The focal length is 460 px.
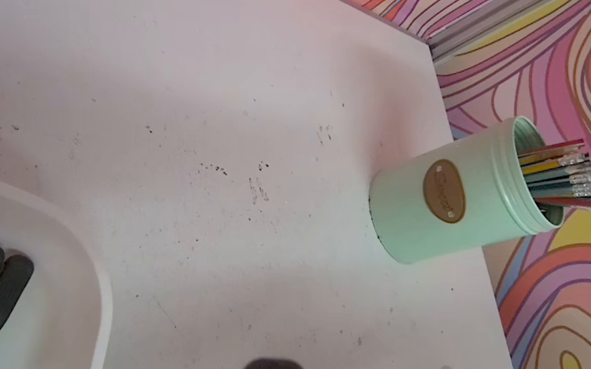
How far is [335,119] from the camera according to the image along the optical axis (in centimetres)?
51.1

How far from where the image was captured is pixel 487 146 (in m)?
0.427

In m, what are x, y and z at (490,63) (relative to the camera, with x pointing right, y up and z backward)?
(0.308, 0.181, -0.748)

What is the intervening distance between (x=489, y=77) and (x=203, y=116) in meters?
0.543

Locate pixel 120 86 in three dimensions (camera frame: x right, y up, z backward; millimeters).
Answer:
(-130, 68, -329)

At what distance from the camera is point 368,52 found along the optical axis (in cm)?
60.8

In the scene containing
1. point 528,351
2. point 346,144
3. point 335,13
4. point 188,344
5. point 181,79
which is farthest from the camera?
point 528,351

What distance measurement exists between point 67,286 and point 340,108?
0.359m

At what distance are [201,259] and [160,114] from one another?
10.9 cm

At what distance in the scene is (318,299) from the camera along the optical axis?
0.410m

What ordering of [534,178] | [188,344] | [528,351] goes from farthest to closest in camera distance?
[528,351] > [534,178] > [188,344]

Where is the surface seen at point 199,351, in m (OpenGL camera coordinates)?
(-0.067, -0.108, -0.314)

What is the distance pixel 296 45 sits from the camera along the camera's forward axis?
1.644 feet

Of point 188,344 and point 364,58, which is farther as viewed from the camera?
point 364,58

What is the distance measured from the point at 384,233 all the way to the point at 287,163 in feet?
0.452

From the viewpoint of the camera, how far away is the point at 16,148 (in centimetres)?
26.6

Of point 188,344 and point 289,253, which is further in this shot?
point 289,253

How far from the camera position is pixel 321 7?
1.841ft

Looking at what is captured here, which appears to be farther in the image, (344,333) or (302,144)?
(302,144)

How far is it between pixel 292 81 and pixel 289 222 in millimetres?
146

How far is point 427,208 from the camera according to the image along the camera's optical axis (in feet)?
1.504

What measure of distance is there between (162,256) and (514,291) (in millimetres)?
574

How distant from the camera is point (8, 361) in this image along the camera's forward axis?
0.760 ft
